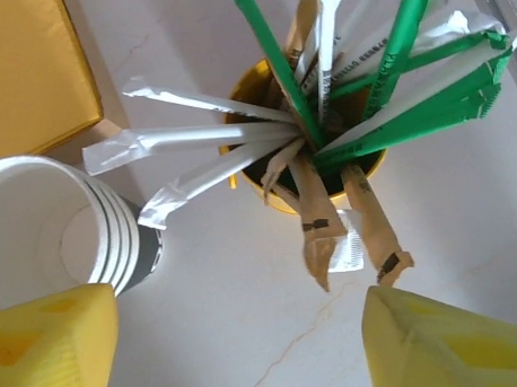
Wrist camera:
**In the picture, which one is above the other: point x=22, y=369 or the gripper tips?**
The gripper tips.

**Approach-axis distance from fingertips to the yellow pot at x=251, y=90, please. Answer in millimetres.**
190 millimetres.

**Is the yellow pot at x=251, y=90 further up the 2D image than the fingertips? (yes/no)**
Yes.

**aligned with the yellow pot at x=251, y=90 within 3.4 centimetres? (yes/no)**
Yes.

